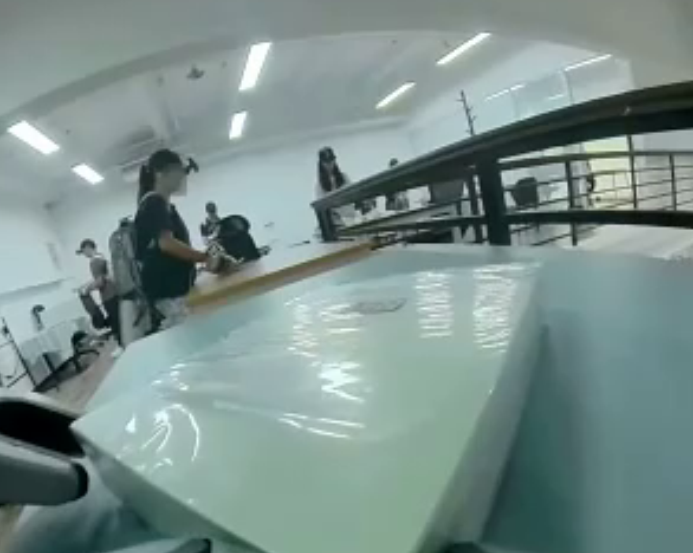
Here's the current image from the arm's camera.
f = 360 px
Operator: hey which is further back, the surface at (268, 327) or the surface at (117, 183)
Robot: the surface at (117, 183)
Operator: Who is nearer to the camera, the surface at (114, 128) or the surface at (360, 431)?
Robot: the surface at (360, 431)
Operator: Depth reading at the surface at (285, 495)? Round it. Spell it out.
Robot: nine centimetres
Operator: Distance between the surface at (268, 327) and the surface at (285, 495) please
Round it. Spell it out.
Robot: fifteen centimetres
Operator: Guess how far the surface at (3, 483) is from the lens. Round it. Spell it out.
Robot: twelve centimetres
Operator: Calculate the distance from the surface at (3, 483) to the surface at (53, 114). Round it. Spell it out.
Robot: five hundred fifty-one centimetres
